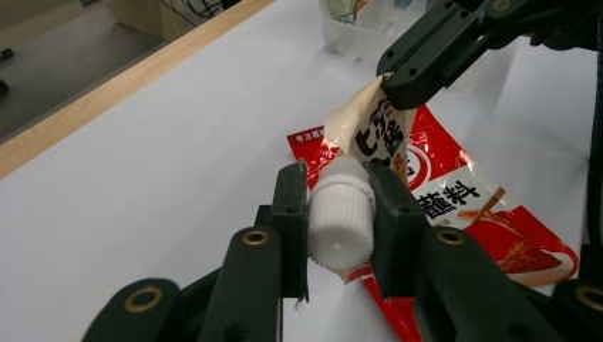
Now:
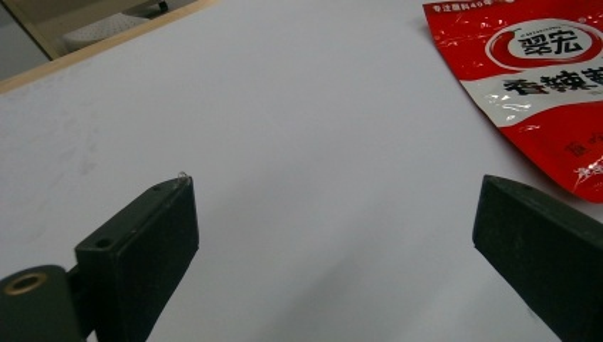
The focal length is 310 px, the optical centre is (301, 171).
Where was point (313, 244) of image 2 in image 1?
out of view
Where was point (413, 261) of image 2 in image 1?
out of view
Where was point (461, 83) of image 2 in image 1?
hidden
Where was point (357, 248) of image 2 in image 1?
out of view
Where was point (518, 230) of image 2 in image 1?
on the gripper
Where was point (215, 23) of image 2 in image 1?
[77, 164]
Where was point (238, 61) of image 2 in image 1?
[112, 223]
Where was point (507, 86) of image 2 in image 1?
hidden
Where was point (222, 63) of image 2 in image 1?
[93, 227]
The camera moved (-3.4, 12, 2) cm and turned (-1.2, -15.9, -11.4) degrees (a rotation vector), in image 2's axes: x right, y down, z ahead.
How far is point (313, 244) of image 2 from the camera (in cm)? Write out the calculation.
In image 1: out of view, so can't triangulate
Depth by eye ≈ 17.0 cm
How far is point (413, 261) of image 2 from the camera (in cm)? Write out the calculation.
In image 1: out of view, so can't triangulate
Depth by eye ≈ 15.7 cm
